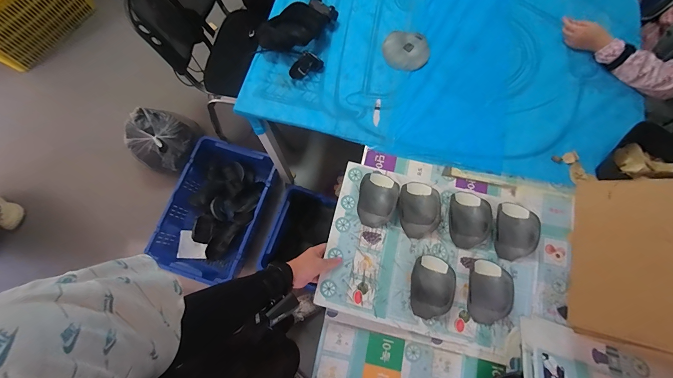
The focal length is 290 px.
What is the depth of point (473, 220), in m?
0.742
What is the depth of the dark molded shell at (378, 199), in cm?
78.1
